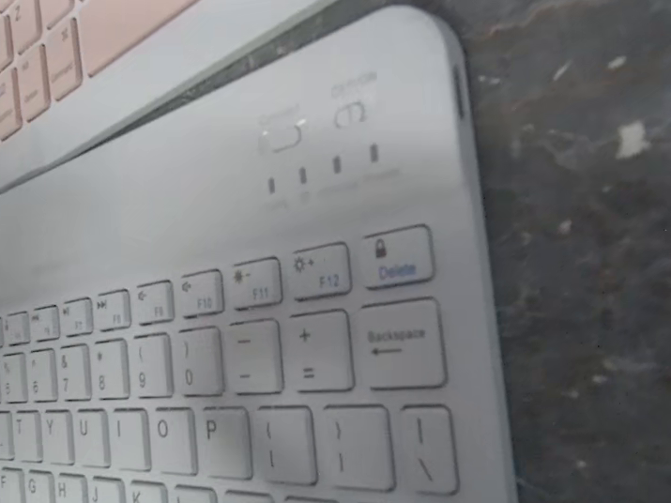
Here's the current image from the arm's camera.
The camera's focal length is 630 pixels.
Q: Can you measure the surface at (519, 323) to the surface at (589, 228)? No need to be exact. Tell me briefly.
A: Straight line: 2 cm.
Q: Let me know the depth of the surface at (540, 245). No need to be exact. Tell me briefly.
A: Approximately 11 cm.
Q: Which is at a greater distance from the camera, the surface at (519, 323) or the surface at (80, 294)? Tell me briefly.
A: The surface at (80, 294).
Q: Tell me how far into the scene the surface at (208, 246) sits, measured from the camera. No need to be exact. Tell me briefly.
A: 15 cm from the camera.
